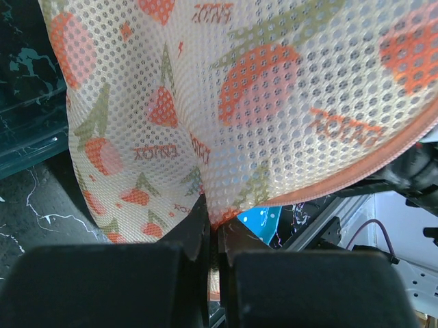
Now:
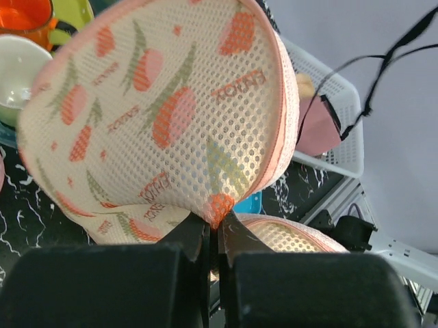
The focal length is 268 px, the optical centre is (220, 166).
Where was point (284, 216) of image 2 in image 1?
[295, 230]
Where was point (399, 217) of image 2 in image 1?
[402, 225]
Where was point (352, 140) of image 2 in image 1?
hidden
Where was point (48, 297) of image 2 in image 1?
on the gripper
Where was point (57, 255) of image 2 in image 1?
on the gripper
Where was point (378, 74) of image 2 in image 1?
out of view
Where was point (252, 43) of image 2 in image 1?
out of view
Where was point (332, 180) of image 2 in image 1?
hidden
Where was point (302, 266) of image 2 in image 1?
on the gripper
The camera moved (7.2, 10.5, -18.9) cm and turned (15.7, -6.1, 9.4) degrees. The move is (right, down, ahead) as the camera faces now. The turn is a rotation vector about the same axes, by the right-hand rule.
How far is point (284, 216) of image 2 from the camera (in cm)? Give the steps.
In image 1: (295, 230)
Lens distortion: small
Without the rotation = (295, 230) rotated by (-15.7, 6.1, -9.4) degrees = (355, 301)
Shift in y = 301 - 216 = 85 px
Pixels from centre = 301 - 166 = 135 px
Depth = (focal length · move down - pixels from centre · move ahead) / shift = (268 · 10.5 - 135 · (-18.9)) / 85 = (2814 - (-2551.5)) / 85 = 5365.5 / 85 = 63.1 cm
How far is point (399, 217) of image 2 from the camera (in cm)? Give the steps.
In image 1: (402, 225)
Lens distortion: small
Without the rotation = (402, 225) rotated by (-15.7, 6.1, -9.4) degrees = (483, 278)
Shift in x = 483 - 399 = 84 px
Pixels from centre = 483 - 220 = 263 px
Depth = (focal length · move right - pixels from centre · move ahead) / shift = (268 · 7.2 - 263 · (-18.9)) / 84 = (1929.6 - (-4970.7)) / 84 = 6900.3 / 84 = 82.1 cm
